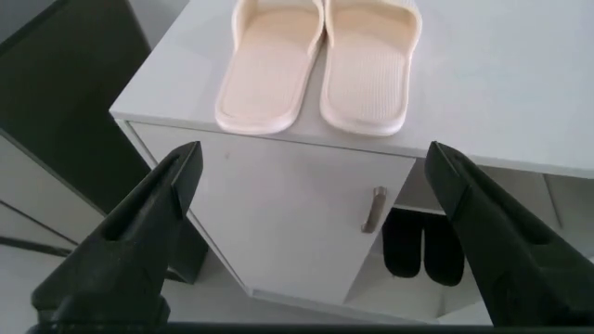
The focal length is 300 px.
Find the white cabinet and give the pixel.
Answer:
(520, 83)

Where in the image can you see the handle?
[373,209]

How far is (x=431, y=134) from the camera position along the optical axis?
285 millimetres

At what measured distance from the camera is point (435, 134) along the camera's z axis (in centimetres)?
28.7

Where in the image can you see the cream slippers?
(361,69)

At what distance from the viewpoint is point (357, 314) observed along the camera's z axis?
76.0 centimetres

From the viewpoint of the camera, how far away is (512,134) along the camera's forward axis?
0.280 m
